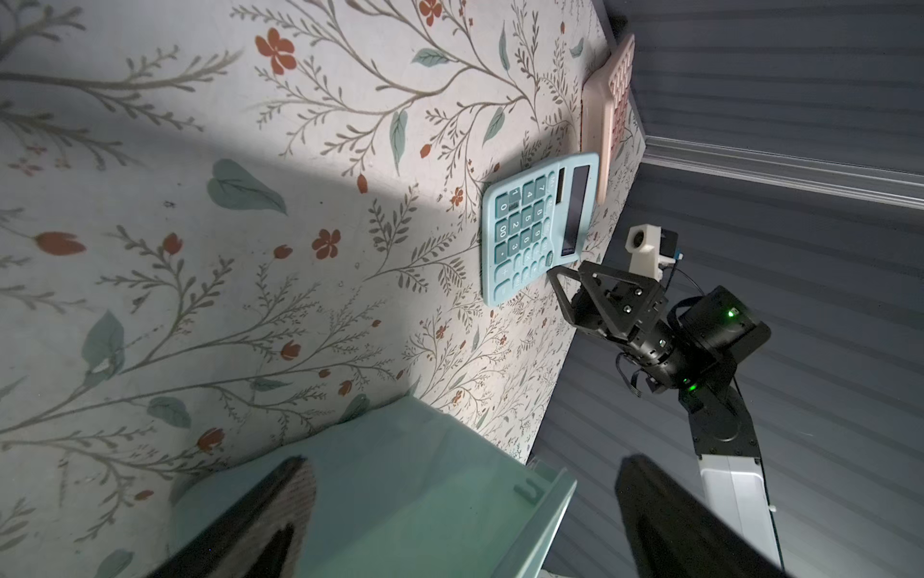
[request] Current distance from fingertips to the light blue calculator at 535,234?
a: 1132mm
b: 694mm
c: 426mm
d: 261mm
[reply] d
